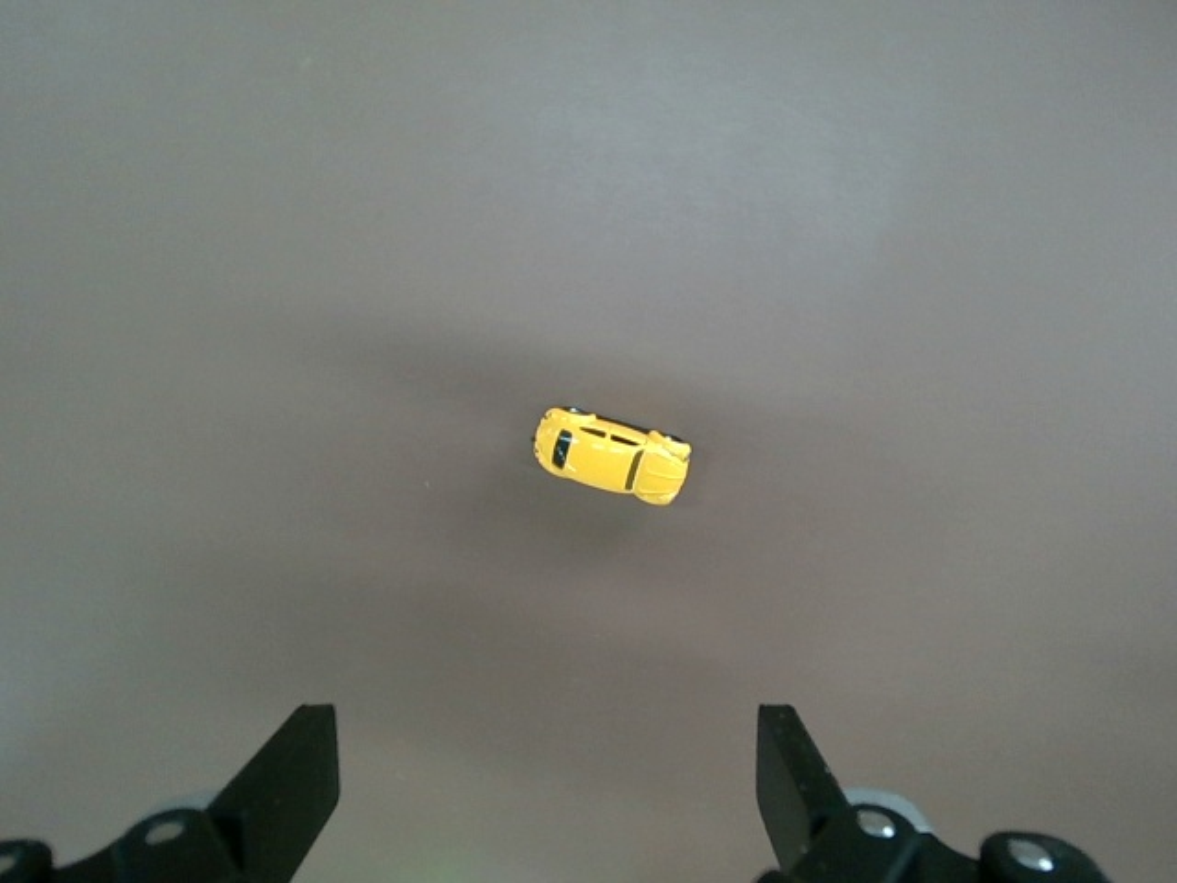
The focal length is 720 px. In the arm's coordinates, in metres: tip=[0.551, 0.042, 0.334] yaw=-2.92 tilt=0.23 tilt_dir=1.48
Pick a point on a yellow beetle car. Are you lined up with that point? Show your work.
Yellow beetle car: pixel (598, 451)
Spot straight below the gripper: (613, 389)
Gap right in the image ≈ -0.008 m
Gap up in the image ≈ -0.032 m
Image right, in the arm's axes = (cos(yaw), sin(yaw)) = (cos(-2.92), sin(-2.92)) = (-0.976, -0.220)
Image up, in the arm's axes = (-sin(yaw), cos(yaw)) = (0.220, -0.976)
Move = gap right × image right + gap up × image up = -0.008 × (-0.976, -0.220) + (-0.032) × (0.220, -0.976) = (0.001, 0.033) m
Target = tip + move = (0.551, 0.042) + (0.001, 0.033) = (0.552, 0.075) m
Distance to move = √(0.001² + 0.033²) = 0.033 m
Lined up (within 0.02 m)? 0.033 ≥ 0.02, so no
